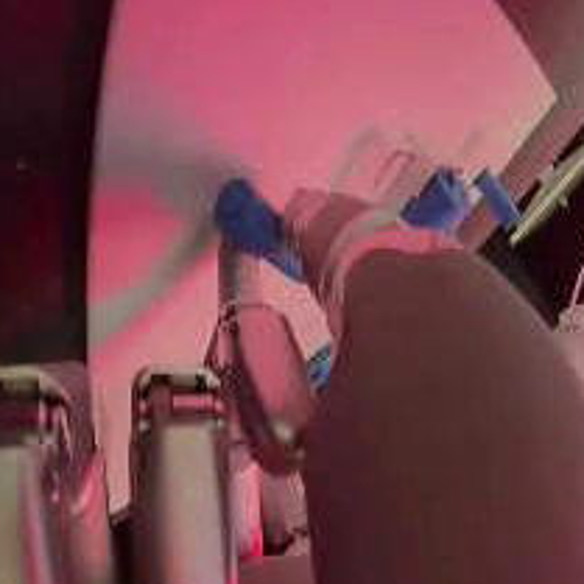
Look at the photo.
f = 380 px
How far does the spot at (210, 205) sit from the spot at (68, 286)?
[a] 0.05m
[b] 0.18m
[c] 0.12m
[d] 0.08m
Answer:
[a] 0.05m
which of the spot at (308, 18) and the spot at (286, 303) does the camera see from farther away
[a] the spot at (308, 18)
[b] the spot at (286, 303)
Answer:
[b] the spot at (286, 303)
What's the camera's distance to the spot at (185, 264)?
[a] 0.21m
[b] 0.32m
[c] 0.14m
Answer:
[c] 0.14m
Out of the spot at (230, 51) and the spot at (68, 286), which one is the farther away?
[a] the spot at (230, 51)
[b] the spot at (68, 286)
Answer:
[b] the spot at (68, 286)
